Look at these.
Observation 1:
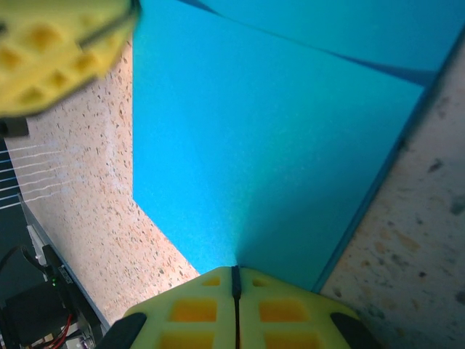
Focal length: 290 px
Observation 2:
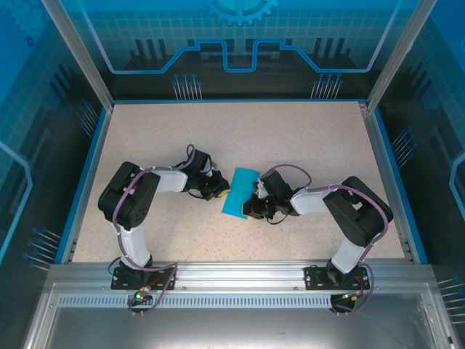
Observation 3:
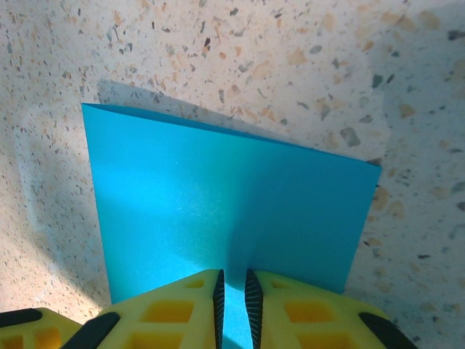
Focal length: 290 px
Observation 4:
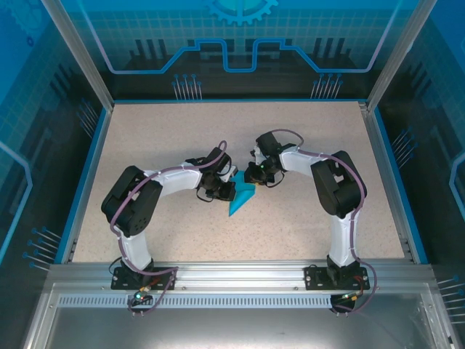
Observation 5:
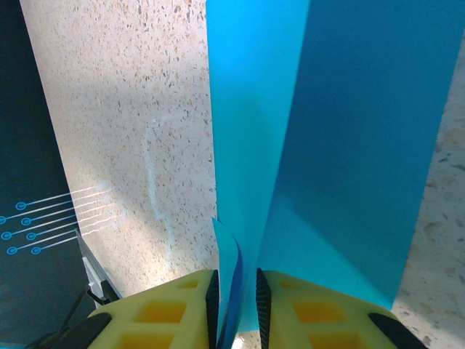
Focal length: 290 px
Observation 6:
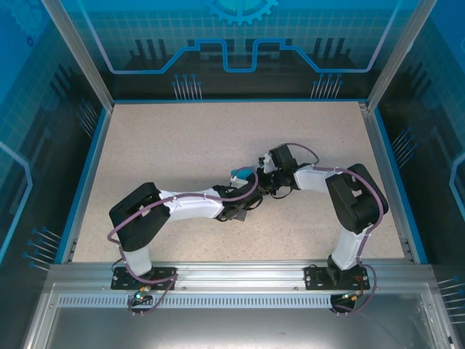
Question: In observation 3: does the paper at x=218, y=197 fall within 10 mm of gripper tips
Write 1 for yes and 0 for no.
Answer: 0

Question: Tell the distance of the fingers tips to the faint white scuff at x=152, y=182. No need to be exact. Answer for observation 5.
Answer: That's about 147 mm.

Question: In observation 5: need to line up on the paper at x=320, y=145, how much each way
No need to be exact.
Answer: Roughly 26 mm to the right and 41 mm up.

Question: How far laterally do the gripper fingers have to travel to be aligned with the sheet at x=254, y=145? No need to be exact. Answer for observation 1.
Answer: Something like 4 mm to the right.

